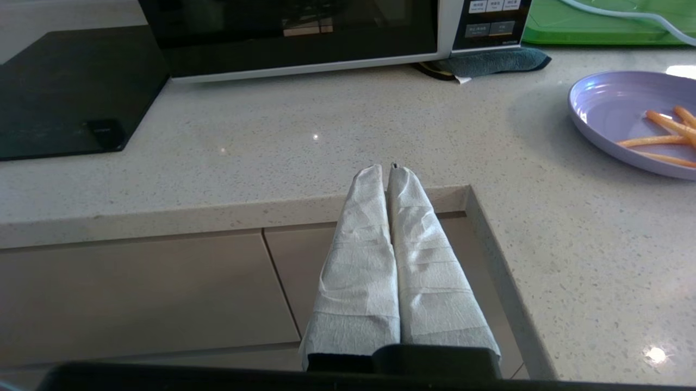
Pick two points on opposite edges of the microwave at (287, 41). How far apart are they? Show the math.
True span: about 47.2 cm
Edge pixels: (156, 41), (520, 41)
Apparent span = 520 - 156 = 364 px
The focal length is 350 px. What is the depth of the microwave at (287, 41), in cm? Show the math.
Distance = focal length * true span / apparent span = 350 * 47.2 / 364 = 45.4 cm
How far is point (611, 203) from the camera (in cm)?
31.1
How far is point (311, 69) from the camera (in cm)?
47.5
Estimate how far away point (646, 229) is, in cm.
28.9
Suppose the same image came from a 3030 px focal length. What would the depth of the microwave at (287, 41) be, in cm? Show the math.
Distance = focal length * true span / apparent span = 3030 * 47.2 / 364 = 392.9 cm
